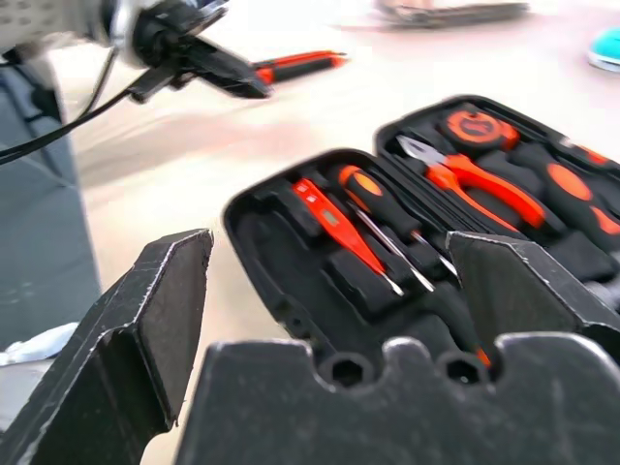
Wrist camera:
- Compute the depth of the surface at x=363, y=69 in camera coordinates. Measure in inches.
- 19.1 inches
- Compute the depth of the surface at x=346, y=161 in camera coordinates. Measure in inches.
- 13.2 inches
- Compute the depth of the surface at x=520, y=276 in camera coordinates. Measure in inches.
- 2.9 inches
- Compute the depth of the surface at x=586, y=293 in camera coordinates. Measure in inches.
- 2.5 inches
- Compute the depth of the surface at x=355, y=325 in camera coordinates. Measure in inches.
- 9.7 inches
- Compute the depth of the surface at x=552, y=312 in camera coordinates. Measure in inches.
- 2.5 inches
